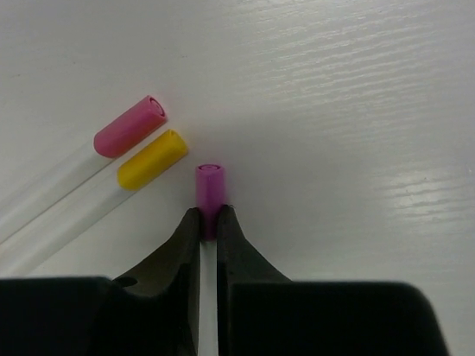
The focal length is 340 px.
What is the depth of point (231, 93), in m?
0.13
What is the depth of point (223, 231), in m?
0.12
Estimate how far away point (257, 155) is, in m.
0.14
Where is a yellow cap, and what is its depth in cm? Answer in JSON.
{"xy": [167, 149], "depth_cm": 13.5}
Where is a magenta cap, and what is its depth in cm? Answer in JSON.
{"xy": [135, 124], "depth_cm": 13.3}
